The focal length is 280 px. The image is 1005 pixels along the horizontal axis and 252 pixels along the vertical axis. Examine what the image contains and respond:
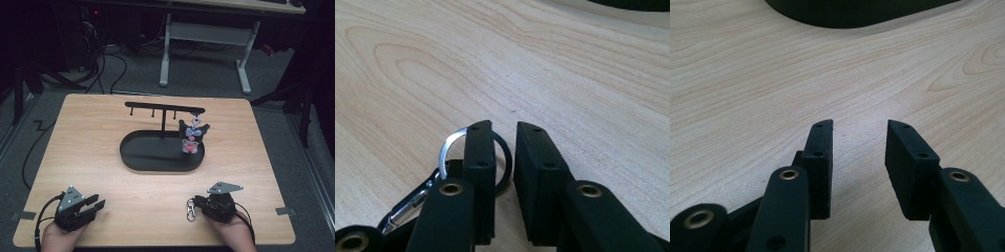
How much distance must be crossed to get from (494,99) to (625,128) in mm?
59

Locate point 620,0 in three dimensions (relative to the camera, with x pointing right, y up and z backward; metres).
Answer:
(0.062, 0.065, -0.155)

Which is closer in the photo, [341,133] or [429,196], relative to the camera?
[429,196]

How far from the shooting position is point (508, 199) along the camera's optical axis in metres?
0.099

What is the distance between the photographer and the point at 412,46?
16.1 cm

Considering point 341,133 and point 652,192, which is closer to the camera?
point 652,192

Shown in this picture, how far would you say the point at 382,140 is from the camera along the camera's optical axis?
0.434ft

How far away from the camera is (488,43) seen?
156 millimetres

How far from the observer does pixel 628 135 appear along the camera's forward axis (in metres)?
0.123

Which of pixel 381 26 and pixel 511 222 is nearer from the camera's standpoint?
pixel 511 222

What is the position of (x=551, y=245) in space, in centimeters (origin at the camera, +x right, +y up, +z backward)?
(1.4, -3.4, -8.0)

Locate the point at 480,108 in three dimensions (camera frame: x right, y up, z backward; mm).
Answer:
(-11, 8, -136)

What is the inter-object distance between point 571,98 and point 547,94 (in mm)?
11

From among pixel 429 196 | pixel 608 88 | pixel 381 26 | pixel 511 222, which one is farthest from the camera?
pixel 381 26

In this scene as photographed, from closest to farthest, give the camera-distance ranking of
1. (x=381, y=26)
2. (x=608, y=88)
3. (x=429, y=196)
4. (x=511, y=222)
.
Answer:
(x=429, y=196)
(x=511, y=222)
(x=608, y=88)
(x=381, y=26)

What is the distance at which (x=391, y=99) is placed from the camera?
0.144m

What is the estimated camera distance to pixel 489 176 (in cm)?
7.4

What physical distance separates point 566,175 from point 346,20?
179 mm

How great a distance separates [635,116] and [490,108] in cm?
6.3

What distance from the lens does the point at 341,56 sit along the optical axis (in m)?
0.163

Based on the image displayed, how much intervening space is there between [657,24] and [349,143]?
165 mm

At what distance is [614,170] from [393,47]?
0.134 m

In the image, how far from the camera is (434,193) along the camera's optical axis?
67 millimetres
